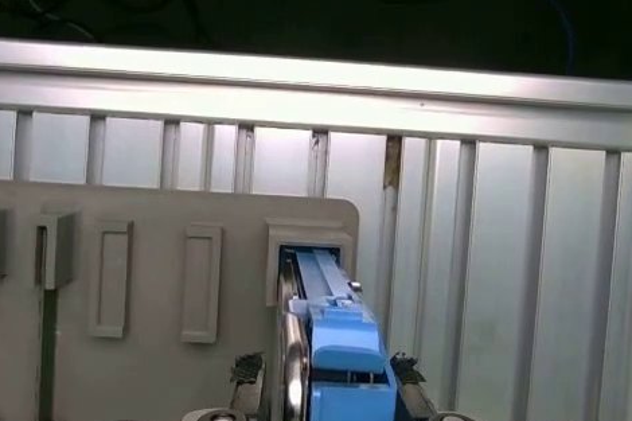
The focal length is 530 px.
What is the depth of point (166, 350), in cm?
27.6
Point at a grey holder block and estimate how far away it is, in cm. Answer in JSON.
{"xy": [201, 303], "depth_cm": 26.9}
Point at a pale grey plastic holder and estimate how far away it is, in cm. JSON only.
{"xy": [113, 301], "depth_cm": 26.9}
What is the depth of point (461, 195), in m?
0.29
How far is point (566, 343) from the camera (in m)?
0.29
